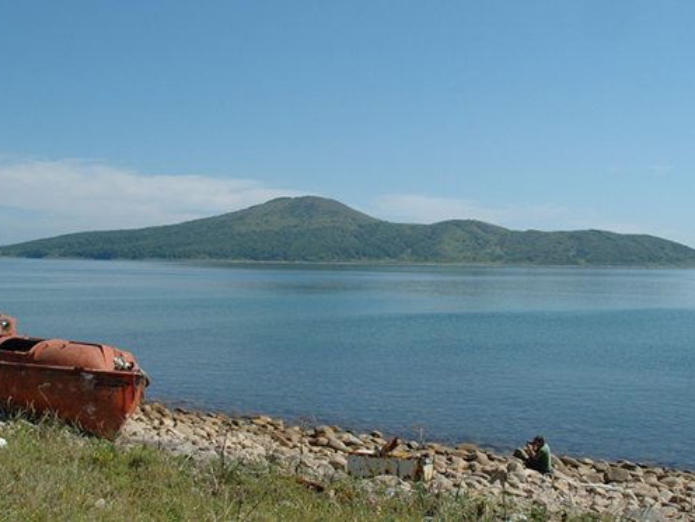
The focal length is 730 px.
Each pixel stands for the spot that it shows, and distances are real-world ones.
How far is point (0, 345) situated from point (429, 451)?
1032 cm

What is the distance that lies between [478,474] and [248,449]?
496 cm

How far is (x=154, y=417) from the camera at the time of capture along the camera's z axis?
19411 mm

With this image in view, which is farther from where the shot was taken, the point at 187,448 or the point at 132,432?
the point at 132,432

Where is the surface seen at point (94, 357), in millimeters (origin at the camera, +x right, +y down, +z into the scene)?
(-5482, 2081, 15775)

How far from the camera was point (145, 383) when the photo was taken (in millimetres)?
16209

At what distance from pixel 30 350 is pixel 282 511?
10.9 meters

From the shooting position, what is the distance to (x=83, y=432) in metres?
15.2

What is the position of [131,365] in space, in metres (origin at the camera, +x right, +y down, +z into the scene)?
(-5.08, 2.45, 17.10)

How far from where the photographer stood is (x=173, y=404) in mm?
23074

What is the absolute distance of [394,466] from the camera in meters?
12.6

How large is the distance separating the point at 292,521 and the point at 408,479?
532cm

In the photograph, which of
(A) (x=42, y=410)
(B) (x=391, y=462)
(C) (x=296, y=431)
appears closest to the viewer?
(B) (x=391, y=462)

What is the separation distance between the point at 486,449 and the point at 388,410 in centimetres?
519

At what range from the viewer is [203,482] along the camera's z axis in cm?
881

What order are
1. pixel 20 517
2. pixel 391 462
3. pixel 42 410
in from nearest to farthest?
pixel 20 517 → pixel 391 462 → pixel 42 410

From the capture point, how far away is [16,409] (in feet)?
52.6

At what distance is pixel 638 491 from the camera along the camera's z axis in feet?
48.4

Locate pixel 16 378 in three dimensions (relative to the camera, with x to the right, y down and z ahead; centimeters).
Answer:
(-723, 255, 1584)

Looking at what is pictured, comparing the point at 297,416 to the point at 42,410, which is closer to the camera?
the point at 42,410

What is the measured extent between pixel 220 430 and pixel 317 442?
2.69 metres

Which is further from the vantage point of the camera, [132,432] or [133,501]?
[132,432]

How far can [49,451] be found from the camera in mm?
9056
